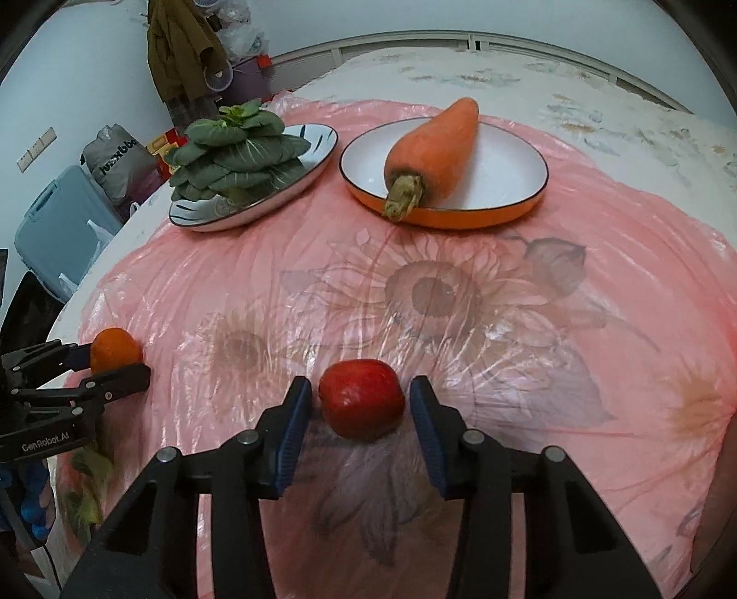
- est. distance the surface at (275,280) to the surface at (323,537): 5.6 in
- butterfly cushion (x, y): Not found
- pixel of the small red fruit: (361,399)
